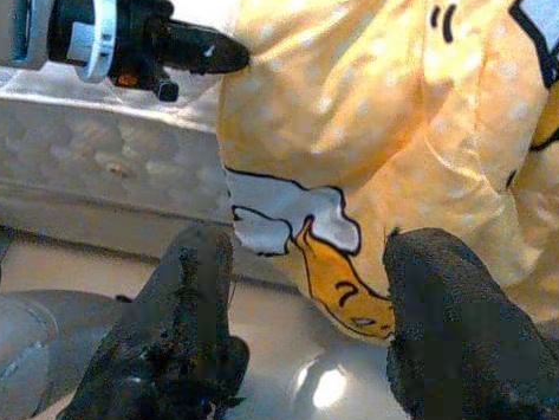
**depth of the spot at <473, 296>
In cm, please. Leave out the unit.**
7.2

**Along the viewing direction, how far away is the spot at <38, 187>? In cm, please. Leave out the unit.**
72.8

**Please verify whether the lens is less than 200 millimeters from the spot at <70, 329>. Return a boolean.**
false

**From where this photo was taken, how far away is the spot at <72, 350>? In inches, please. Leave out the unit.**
14.6

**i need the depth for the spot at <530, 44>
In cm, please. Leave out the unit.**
28.3

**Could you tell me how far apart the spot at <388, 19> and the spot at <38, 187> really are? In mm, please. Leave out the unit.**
607

